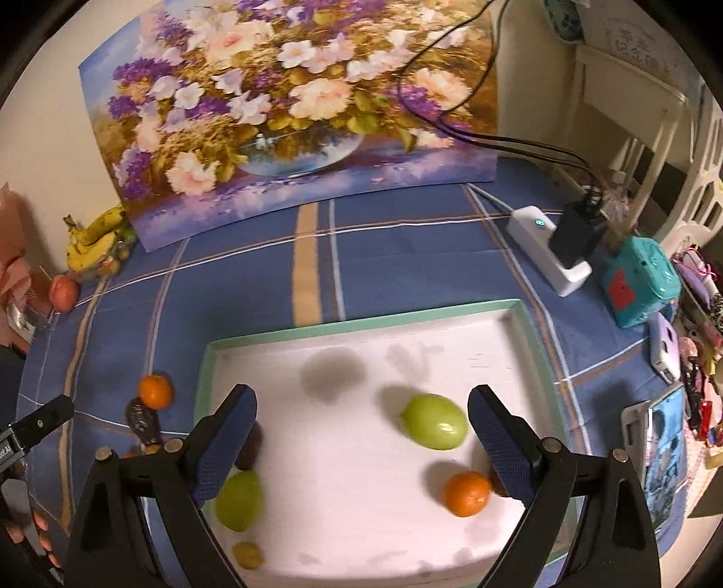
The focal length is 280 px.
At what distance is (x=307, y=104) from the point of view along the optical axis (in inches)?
10.36

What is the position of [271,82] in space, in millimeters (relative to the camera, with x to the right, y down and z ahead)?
(-106, -272, 234)

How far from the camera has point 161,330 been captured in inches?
10.86

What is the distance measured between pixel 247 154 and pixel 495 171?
352mm

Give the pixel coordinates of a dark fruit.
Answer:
(497, 484)

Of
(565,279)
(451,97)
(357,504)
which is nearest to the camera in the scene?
(357,504)

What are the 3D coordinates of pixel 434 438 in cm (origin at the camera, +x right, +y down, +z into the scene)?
(5.0, 8.5, 16.8)

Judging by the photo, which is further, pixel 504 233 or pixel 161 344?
pixel 504 233

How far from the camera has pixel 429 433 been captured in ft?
0.553

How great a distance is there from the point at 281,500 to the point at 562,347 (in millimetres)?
285

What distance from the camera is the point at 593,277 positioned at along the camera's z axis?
9.90 inches

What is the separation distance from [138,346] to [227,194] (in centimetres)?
24.0

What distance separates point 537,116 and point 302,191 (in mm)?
422

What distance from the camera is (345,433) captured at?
0.670 feet

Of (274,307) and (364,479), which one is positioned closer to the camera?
(364,479)

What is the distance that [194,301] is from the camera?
0.291 m

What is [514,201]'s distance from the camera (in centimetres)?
33.1

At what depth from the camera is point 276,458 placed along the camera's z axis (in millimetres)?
197
